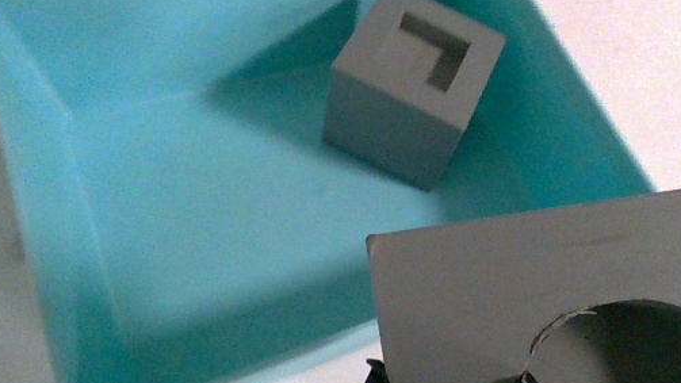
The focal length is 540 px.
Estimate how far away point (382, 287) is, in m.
0.098
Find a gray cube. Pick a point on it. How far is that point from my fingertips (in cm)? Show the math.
Where the fingertips would meet: at (438, 373), depth: about 10.2 cm
Gray cube: at (410, 75), depth: about 33.2 cm
Ahead = object depth - fingertip depth = 33.2 - 10.2 = 23.0 cm
Right of the fingertips: about 0.3 cm
Down from the fingertips: about -13.5 cm
Straight-line distance = sqrt(ahead^2 + right^2 + down^2) = sqrt(23.0^2 + 0.3^2 + (-13.5)^2) = 26.7 cm
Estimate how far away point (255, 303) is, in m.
0.335
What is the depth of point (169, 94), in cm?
37.8
